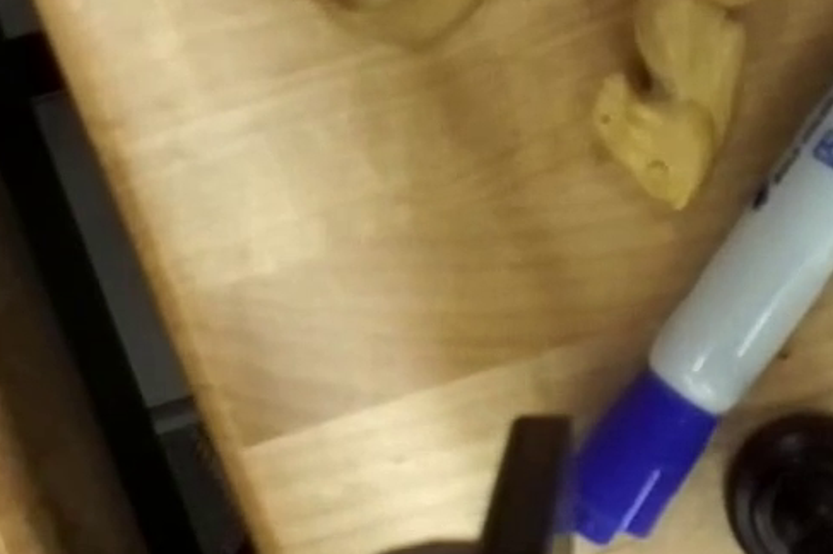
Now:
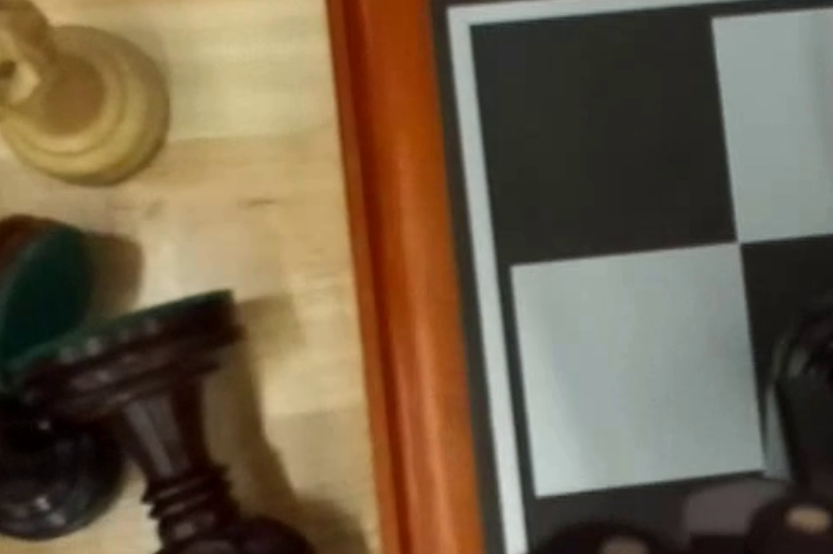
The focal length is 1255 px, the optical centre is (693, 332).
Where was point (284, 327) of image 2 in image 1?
out of view
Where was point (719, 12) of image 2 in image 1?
out of view
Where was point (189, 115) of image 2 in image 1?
out of view
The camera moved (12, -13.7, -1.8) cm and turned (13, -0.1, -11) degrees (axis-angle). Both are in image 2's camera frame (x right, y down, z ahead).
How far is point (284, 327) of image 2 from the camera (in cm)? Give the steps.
Same point in image 1: out of view, so can't triangulate
Estimated depth ~ 23.0 cm
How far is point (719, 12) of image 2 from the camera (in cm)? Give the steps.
Same point in image 1: out of view, so can't triangulate
Estimated depth ~ 21.8 cm
